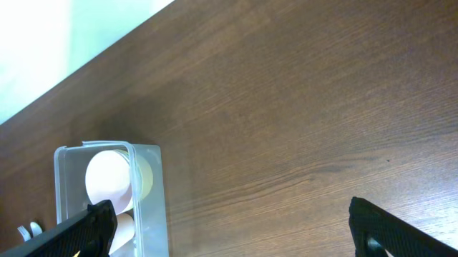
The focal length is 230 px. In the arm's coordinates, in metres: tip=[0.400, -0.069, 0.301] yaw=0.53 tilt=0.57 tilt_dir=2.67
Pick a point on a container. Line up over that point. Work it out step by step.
Container: pixel (148, 243)
Spot straight below the gripper: (289, 156)
Gap right in the image ≈ -0.237 m
Gap up in the image ≈ -0.158 m
Image right, in the arm's axes = (cos(yaw), sin(yaw)) = (cos(0.53), sin(0.53)) = (0.863, 0.506)
Image up, in the arm's axes = (-sin(yaw), cos(yaw)) = (-0.506, 0.863)
Move = gap right · image right + gap up · image up = -0.237 · (0.863, 0.506) + (-0.158) · (-0.506, 0.863) = (-0.125, -0.256) m
Target = tip + move = (0.400, -0.069) + (-0.125, -0.256) = (0.275, -0.325) m
Distance to move = √((-0.125)² + (-0.256)²) = 0.285 m
Lined up before moving (within 0.02 m)? 0.285 ≥ 0.02, so no
